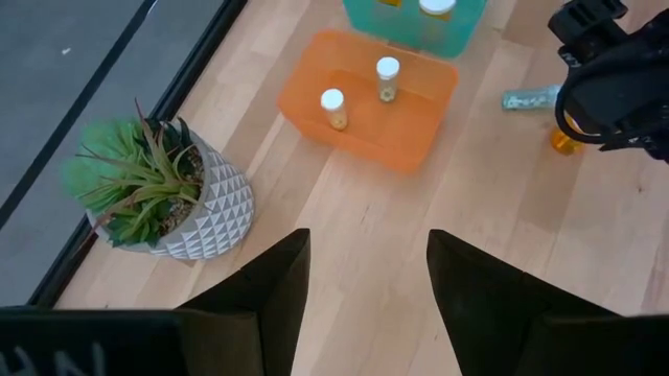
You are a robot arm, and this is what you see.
Prompt: If I crop a thin strip at a time from the left side, which of the potted plant or the round white cap at pixel (332, 95) stays in the picture longer? Return JSON.
Response: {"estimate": "the round white cap"}

Prompt: Which side of centre would the potted plant appear on in a copy of this photo wrongly mirrored left-to-right twice, right or left? Return JSON.
Response: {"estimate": "left"}

